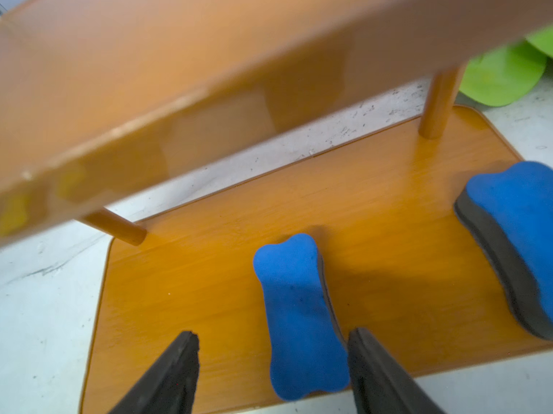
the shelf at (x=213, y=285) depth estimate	16.5 cm
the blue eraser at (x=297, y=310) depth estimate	12.1 cm
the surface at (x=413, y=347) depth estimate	12.1 cm
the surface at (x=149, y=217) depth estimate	21.1 cm
